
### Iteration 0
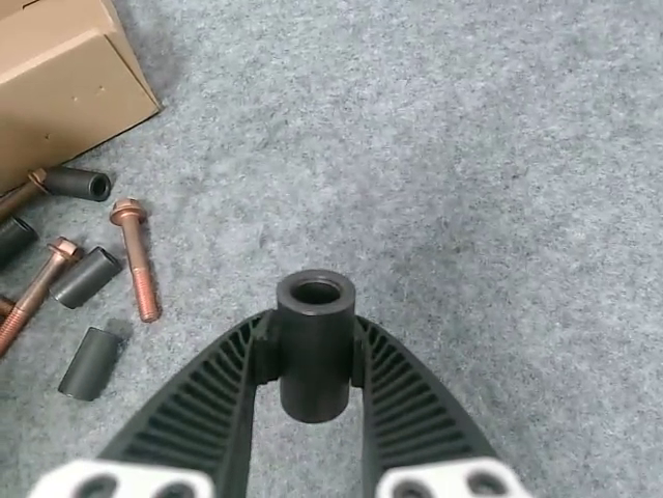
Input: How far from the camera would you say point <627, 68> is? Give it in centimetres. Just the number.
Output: 28.6
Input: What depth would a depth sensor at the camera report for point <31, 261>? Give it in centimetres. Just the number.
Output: 28.4
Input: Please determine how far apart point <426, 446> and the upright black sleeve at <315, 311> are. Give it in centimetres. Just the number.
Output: 4.1

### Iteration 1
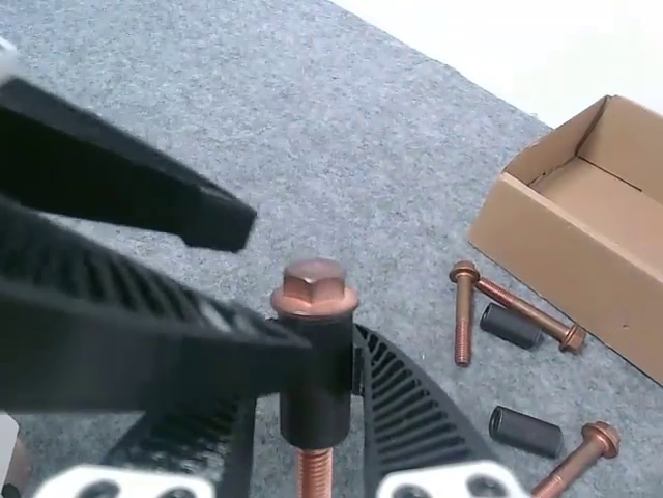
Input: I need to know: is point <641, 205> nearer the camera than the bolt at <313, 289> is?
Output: nope
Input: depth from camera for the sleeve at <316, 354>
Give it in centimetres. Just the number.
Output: 11.2
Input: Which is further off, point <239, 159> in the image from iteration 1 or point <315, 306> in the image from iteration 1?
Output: point <239, 159> in the image from iteration 1
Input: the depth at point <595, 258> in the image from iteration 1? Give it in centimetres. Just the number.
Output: 28.2
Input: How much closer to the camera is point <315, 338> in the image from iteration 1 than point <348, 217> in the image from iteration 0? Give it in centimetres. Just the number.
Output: 15.8
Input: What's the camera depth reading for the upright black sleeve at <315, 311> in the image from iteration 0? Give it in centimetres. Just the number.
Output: 11.1
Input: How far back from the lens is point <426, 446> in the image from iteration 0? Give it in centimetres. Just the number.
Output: 8.4
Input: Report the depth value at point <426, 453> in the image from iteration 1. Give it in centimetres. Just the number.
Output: 8.3
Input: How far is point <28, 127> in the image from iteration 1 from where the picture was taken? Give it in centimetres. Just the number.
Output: 9.4
